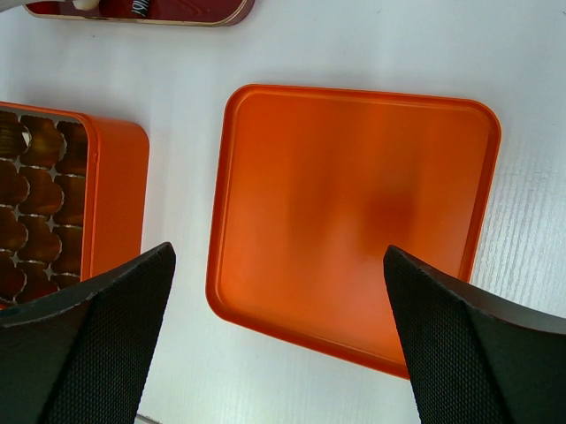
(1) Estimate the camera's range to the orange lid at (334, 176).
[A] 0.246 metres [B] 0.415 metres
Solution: A
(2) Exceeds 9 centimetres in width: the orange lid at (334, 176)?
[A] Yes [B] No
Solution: A
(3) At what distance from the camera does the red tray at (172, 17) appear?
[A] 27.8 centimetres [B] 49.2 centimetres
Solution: A
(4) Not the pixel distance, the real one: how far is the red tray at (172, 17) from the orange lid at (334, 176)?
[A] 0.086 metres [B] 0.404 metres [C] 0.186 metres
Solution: C
